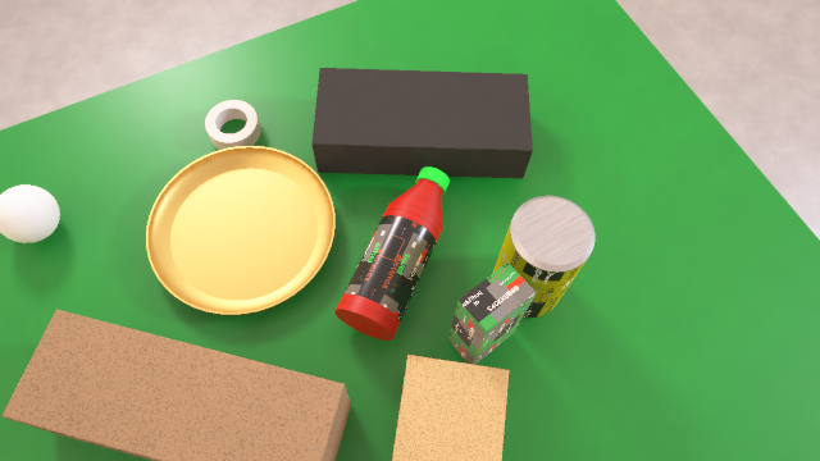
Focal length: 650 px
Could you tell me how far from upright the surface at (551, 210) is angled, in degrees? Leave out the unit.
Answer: 90
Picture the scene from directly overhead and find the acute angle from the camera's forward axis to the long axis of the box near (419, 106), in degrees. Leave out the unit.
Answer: 89
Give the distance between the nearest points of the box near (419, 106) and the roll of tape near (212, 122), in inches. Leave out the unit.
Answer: 2.5
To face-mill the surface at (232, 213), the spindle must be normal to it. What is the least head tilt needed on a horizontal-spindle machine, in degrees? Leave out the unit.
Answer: 90
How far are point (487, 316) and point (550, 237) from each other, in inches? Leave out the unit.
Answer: 3.1
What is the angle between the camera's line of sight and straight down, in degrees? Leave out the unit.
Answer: 25
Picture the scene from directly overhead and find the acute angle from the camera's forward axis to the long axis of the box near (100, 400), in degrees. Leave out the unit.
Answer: 78
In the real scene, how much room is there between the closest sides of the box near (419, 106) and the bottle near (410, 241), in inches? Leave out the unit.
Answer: 0.4
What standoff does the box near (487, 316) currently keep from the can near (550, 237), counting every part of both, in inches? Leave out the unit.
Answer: 0.3
